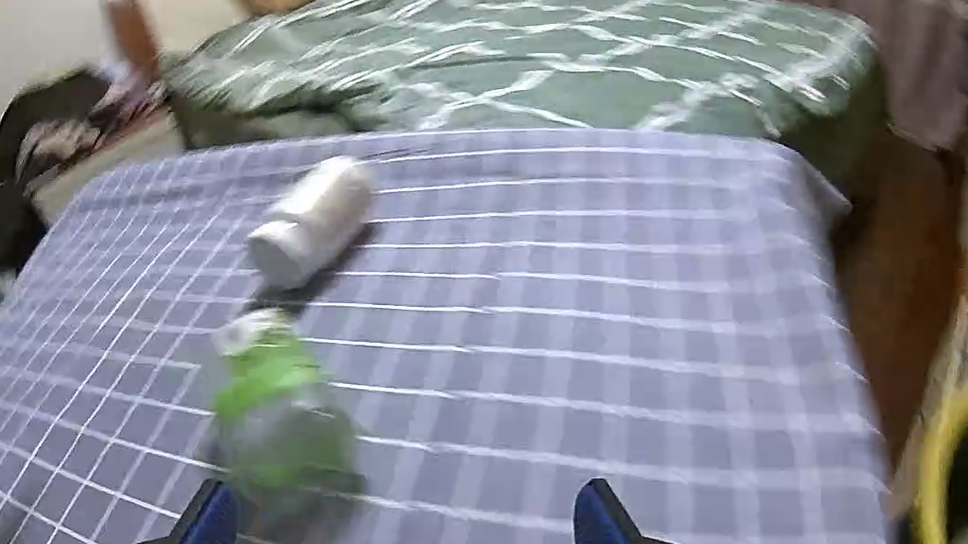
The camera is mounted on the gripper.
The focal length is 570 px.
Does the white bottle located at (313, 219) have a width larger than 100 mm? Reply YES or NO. NO
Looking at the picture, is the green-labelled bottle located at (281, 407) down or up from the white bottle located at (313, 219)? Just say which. down
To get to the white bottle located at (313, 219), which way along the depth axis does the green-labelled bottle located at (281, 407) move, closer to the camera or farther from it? farther
